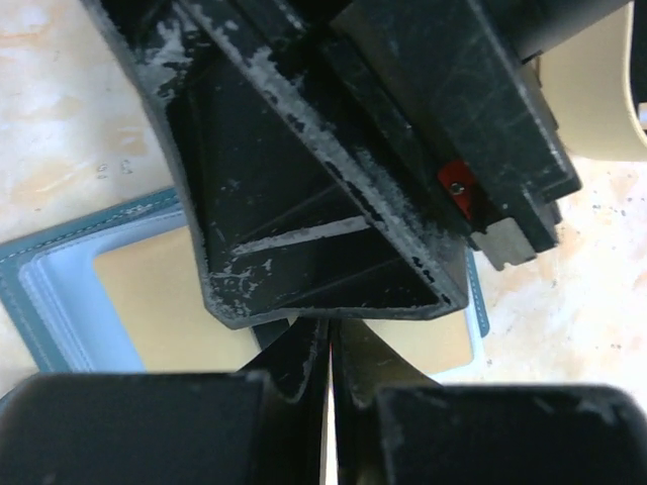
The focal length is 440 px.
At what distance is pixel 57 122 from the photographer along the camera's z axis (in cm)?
12.8

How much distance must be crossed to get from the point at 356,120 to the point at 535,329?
0.614 ft

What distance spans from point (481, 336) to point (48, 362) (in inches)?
6.72

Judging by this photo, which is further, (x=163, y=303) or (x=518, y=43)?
(x=163, y=303)

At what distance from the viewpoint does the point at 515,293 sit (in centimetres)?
20.3

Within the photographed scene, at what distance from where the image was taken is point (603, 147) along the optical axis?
0.17 meters

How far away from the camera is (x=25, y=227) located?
0.426 ft

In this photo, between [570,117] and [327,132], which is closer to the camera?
[327,132]

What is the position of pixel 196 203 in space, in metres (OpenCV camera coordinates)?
(-0.027, -0.008, 0.094)

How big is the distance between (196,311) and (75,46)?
0.09 meters

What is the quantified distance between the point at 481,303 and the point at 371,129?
0.492ft

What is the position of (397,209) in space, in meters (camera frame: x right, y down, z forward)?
(0.012, -0.005, 0.068)

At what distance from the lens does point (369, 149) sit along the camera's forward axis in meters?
0.07

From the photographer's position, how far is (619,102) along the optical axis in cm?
14.9

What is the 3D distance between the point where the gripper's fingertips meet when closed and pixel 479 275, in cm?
8.1

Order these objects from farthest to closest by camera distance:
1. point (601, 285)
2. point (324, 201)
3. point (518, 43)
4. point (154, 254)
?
point (601, 285) → point (154, 254) → point (324, 201) → point (518, 43)

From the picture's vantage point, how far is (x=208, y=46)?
65 mm

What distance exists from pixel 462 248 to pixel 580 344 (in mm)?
189

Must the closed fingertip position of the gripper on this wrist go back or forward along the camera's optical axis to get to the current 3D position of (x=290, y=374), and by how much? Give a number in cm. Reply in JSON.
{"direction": "back", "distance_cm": 7.1}

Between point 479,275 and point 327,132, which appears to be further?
point 479,275

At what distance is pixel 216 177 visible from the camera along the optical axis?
9.0cm

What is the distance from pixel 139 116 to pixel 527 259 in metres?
0.12

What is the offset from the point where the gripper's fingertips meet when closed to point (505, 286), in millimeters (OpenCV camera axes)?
(82, 1, 51)

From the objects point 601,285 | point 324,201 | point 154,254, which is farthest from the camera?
point 601,285

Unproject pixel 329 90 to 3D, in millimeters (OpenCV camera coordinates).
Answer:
(1, -22, 63)

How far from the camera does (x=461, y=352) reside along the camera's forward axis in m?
0.18

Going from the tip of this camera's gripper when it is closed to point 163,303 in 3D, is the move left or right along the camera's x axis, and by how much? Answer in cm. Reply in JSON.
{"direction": "left", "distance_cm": 5.3}
